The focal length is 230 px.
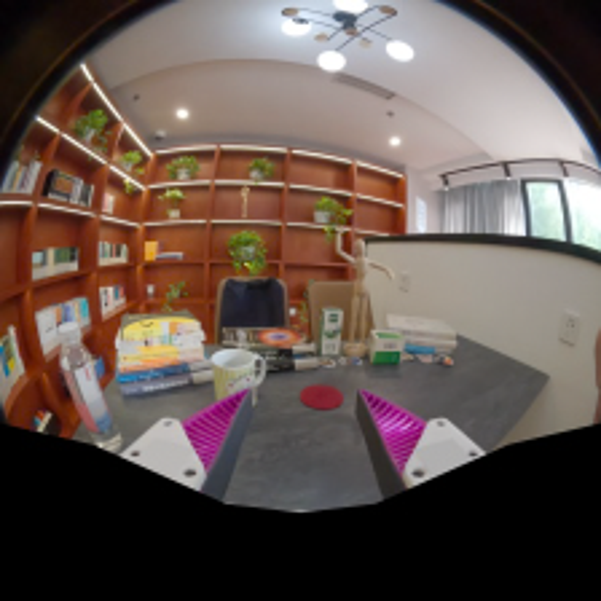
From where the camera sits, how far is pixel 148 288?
2318 millimetres

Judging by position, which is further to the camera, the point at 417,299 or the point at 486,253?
the point at 417,299

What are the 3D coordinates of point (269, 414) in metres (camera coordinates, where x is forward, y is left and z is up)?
(0.379, 0.058, -0.205)

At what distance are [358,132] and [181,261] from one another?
234.1cm

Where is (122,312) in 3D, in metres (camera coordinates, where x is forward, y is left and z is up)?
(1.976, 1.951, -0.145)

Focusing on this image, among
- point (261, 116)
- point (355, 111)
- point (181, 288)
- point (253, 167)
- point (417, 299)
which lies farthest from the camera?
point (181, 288)

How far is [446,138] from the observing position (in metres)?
1.577

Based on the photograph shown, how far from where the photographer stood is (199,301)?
2436 mm

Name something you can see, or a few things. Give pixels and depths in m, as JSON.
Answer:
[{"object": "grey table", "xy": [296, 444], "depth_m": 0.308}, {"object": "slim pale upright container", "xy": [334, 331], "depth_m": 0.636}, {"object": "dark monitor", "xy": [253, 304], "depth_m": 1.169}]

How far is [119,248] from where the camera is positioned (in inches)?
71.41

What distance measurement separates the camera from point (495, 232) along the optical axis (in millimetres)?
1855

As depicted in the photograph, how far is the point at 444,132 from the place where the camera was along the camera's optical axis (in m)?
1.503

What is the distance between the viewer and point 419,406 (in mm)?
393

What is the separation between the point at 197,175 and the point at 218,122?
68.6 centimetres

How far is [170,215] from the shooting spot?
83.80 inches

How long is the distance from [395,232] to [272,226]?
162.6 centimetres

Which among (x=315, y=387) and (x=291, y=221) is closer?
(x=315, y=387)

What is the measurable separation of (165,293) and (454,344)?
2.770 m
